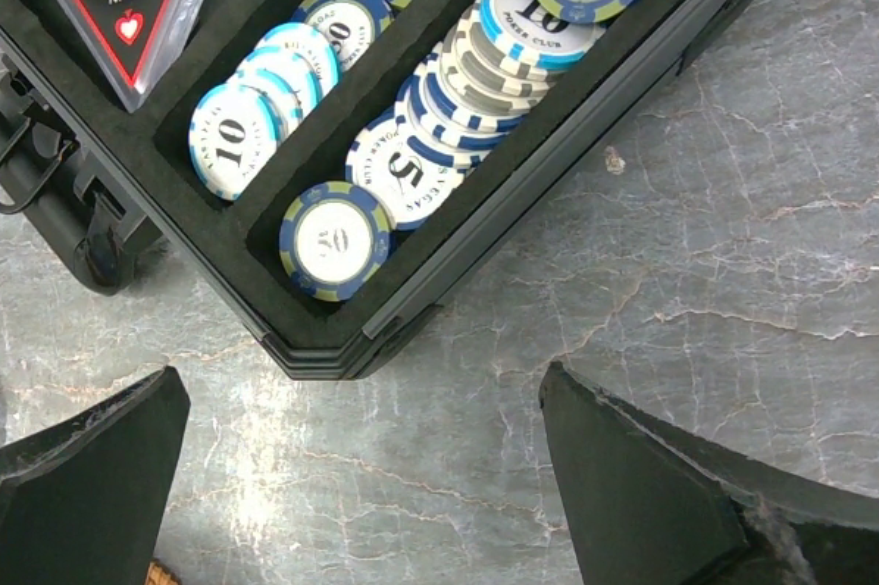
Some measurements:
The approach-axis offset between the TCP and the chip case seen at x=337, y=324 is 40 millimeters.
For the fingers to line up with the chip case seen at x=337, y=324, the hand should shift 8 millimeters to the left.
